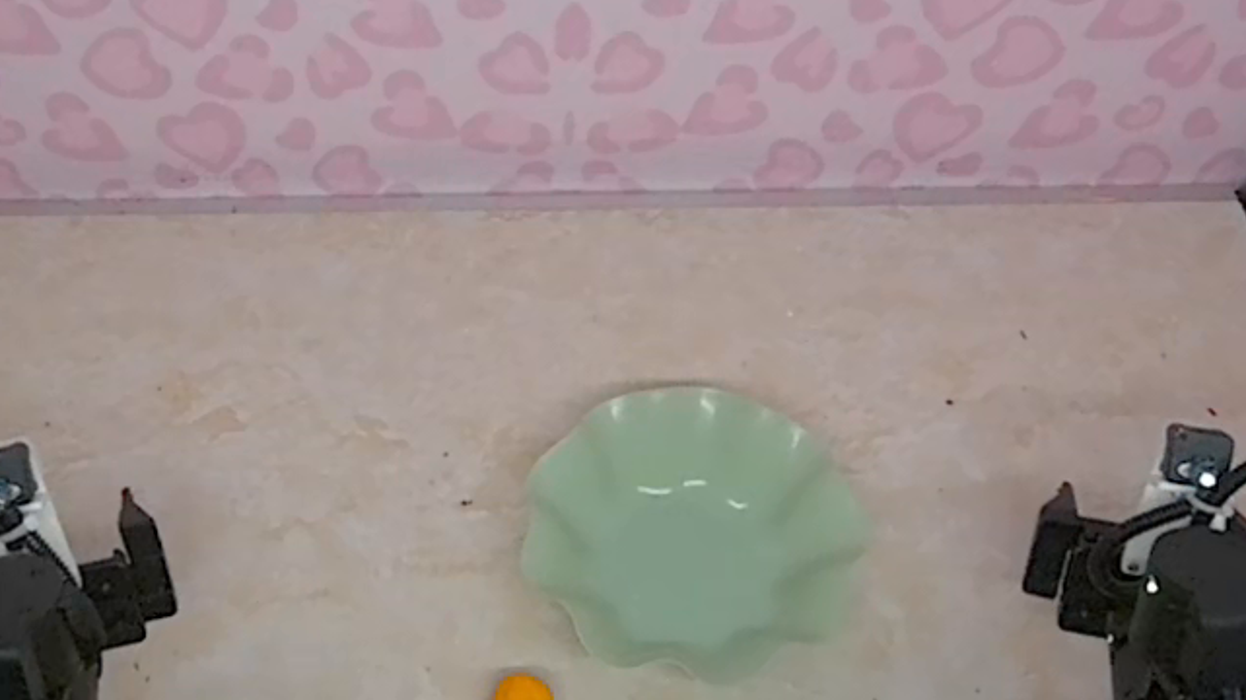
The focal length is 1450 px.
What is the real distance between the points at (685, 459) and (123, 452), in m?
0.413
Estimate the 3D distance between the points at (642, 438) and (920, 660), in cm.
23.6
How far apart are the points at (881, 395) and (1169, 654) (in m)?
0.391
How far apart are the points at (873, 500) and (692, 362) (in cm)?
17.1
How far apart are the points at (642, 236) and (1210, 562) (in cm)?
57.5
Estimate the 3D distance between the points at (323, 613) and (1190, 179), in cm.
84.0
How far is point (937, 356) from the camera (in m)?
1.132
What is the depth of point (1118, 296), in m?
1.188
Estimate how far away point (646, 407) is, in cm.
103.1
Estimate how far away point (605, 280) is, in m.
1.189
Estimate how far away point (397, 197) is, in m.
1.270
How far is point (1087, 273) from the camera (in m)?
1.191
